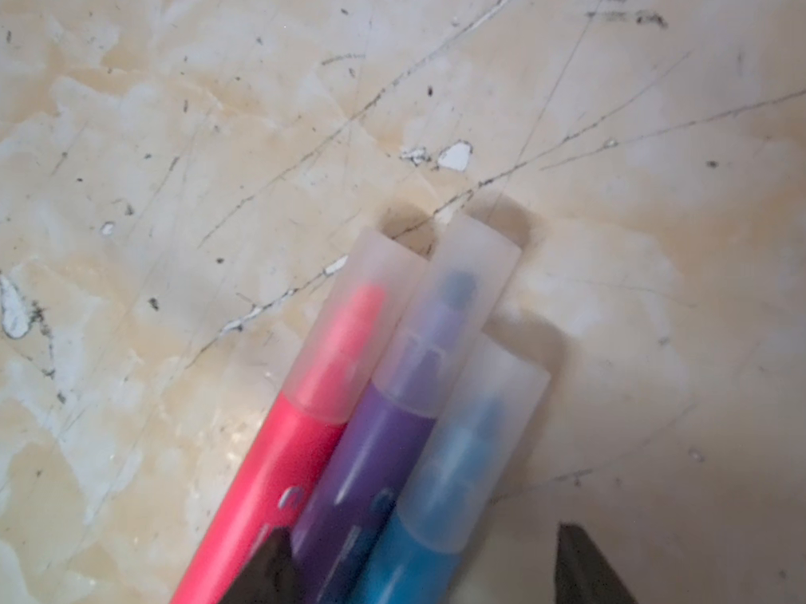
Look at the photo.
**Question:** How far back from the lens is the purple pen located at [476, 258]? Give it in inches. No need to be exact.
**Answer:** ~4 inches

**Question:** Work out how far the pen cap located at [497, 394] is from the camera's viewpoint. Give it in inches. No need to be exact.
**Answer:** ~4 inches

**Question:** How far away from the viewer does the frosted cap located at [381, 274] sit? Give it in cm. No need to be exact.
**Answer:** ~11 centimetres

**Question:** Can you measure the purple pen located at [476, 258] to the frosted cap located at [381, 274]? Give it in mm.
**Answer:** ~20 millimetres

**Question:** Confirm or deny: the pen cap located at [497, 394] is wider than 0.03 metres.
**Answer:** no

